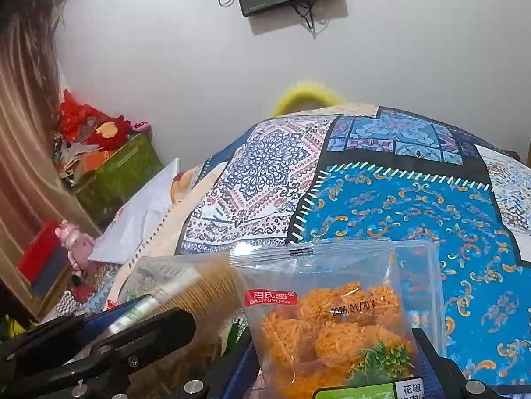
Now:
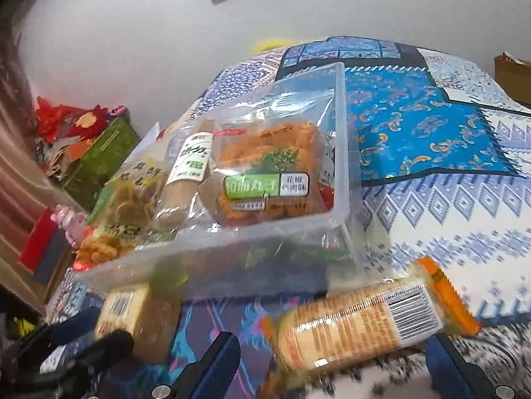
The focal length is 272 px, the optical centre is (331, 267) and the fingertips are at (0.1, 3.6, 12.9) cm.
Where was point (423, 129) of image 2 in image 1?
[493, 319]
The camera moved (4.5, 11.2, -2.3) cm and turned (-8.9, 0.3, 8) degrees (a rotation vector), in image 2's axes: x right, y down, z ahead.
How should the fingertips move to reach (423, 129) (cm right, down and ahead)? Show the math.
In image 1: (493, 319)
Lens distortion: too large to triangulate
Depth ≈ 20.5 cm
Right of the camera ≈ 8.0 cm
Down from the camera ≈ -12.0 cm
Offset = (right, down, depth) − fingertips = (8.0, -12.0, 20.5) − (0.1, 3.6, 12.9) = (7.9, -15.6, 7.6) cm
Between the fingers? no
